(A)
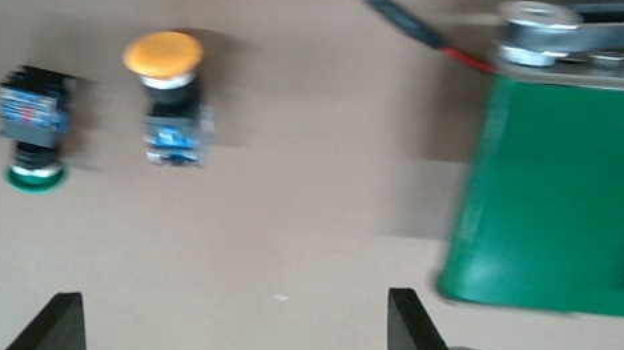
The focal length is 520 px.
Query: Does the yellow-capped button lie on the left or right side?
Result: left
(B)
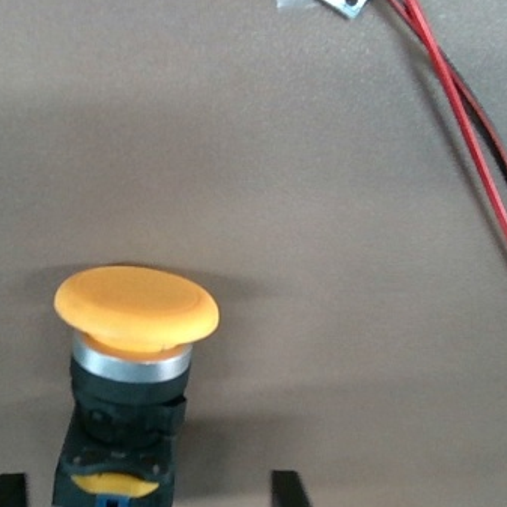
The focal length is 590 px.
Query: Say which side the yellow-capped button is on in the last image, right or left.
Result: left
